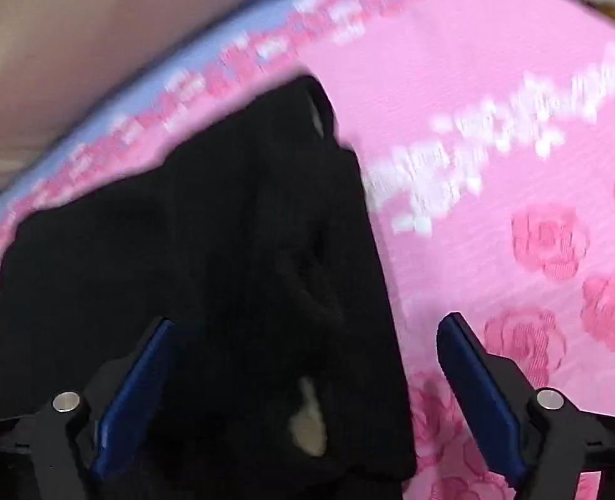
The camera depth at the point at (x=250, y=28) is 413 millimetres.
Of the point at (x=573, y=383) and the point at (x=51, y=72), the one farther from the camera is the point at (x=51, y=72).
The distance between the lens and the point at (x=334, y=480) is 113 millimetres.
From the viewpoint of this photo, the point at (x=505, y=321) is 140 millimetres away.
